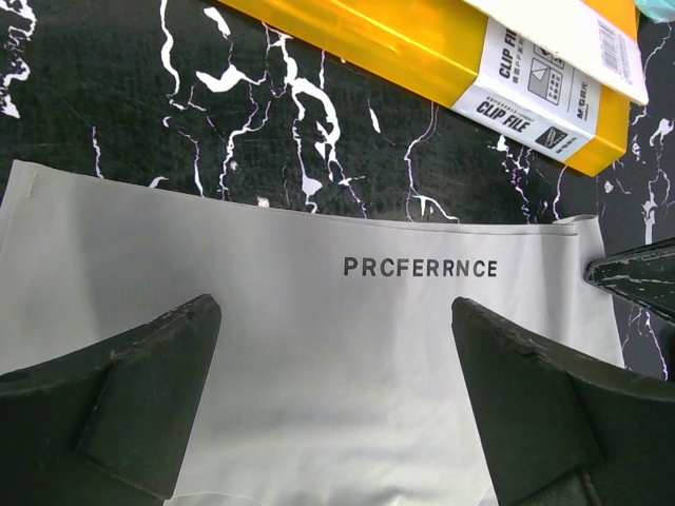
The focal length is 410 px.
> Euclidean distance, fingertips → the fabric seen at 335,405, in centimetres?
I'd put it at 4.9 cm.
